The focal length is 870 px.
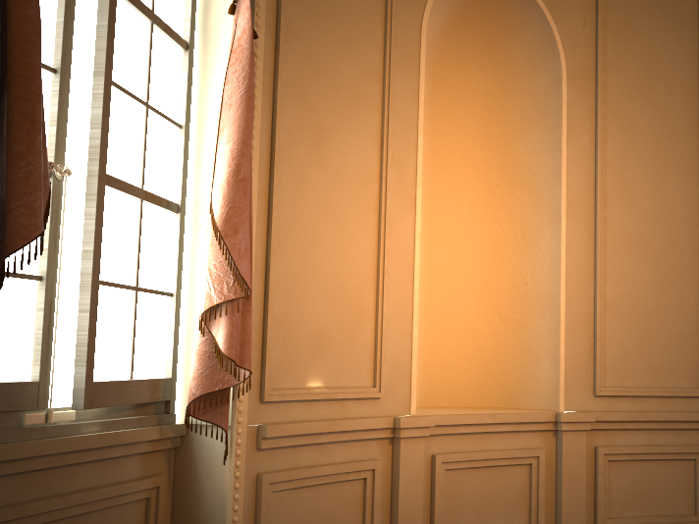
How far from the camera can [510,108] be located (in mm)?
4765

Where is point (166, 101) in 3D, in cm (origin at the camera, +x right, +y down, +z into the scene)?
(-66, -58, 322)

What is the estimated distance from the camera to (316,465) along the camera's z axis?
11.5ft

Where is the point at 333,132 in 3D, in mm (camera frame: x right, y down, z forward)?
(-66, -541, 3677)

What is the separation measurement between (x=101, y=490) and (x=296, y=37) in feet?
6.08

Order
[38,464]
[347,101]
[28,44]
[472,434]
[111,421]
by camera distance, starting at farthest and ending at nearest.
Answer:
[472,434], [347,101], [111,421], [38,464], [28,44]

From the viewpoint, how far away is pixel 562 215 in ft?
14.7

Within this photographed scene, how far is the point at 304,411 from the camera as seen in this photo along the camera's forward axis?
3.48 meters

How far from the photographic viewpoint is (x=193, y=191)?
3.38 meters

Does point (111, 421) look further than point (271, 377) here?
No

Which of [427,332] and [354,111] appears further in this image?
[427,332]

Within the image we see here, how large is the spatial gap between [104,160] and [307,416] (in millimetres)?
1320

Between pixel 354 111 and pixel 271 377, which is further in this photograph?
pixel 354 111

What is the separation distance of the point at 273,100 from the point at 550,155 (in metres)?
1.81

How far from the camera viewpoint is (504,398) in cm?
460

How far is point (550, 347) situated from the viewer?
176 inches

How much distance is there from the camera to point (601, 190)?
457cm

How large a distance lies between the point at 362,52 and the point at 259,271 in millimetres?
1157

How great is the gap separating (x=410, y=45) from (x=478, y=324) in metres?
1.54

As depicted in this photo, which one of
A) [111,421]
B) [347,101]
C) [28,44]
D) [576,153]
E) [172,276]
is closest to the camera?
[28,44]

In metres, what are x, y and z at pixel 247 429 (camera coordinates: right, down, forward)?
(-0.37, 0.61, 3.23)

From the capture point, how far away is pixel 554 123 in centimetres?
459

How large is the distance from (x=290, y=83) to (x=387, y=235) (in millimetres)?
796
